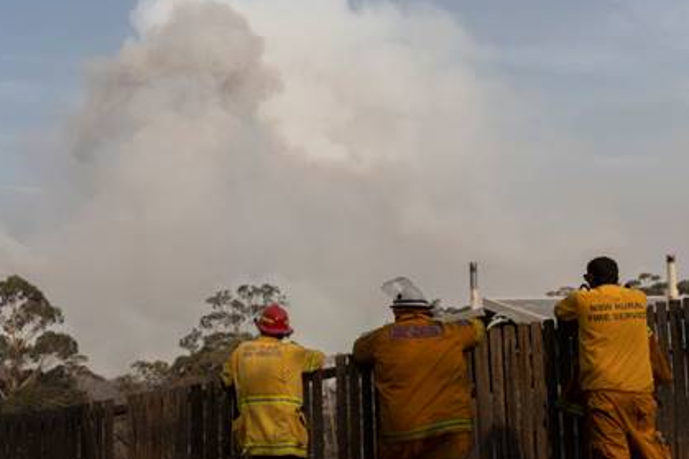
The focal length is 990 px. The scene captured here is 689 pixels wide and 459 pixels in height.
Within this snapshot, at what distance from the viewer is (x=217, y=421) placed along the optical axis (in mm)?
6935

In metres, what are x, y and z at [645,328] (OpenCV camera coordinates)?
(2.01, 0.66, 6.74)

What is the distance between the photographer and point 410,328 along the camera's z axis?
6550 mm

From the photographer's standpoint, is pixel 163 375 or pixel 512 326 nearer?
pixel 512 326

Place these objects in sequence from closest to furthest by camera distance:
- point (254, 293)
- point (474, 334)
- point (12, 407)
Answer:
point (474, 334) → point (12, 407) → point (254, 293)

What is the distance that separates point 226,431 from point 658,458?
9.58ft

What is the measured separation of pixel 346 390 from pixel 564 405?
61.5 inches

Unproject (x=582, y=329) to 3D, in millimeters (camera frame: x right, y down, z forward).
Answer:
(1610, 680, 6792)

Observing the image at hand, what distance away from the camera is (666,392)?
7.41m

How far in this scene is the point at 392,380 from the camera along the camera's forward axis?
6545mm

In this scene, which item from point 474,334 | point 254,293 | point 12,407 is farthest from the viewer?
point 254,293

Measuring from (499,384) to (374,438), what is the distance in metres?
0.99

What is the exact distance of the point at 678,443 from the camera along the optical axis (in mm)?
7384

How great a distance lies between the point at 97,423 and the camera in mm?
7152

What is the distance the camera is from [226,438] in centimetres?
690

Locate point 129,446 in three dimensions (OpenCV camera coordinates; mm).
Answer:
(-1524, 1536, 6935)

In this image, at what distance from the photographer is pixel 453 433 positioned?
642 centimetres

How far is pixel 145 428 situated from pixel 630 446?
3333mm

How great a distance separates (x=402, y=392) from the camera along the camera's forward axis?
648 centimetres

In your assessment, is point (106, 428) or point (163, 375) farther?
point (163, 375)

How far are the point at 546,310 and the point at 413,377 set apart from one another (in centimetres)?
1281

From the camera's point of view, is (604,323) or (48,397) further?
(48,397)

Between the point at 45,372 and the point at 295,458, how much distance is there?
1317 inches
